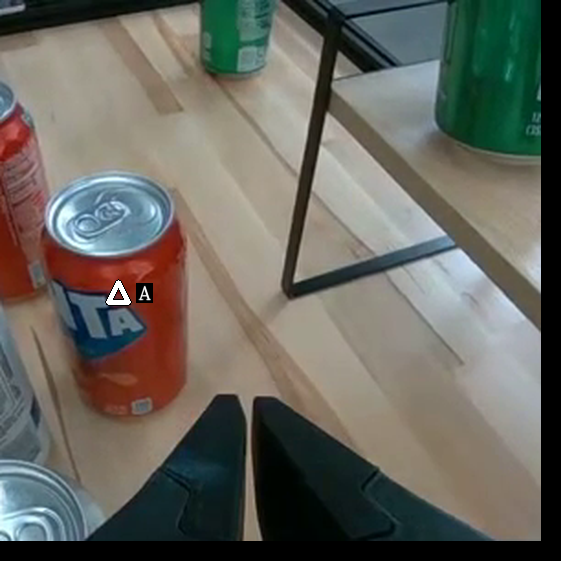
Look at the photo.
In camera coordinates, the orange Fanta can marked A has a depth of 247 mm.
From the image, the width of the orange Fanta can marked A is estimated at 60 mm.
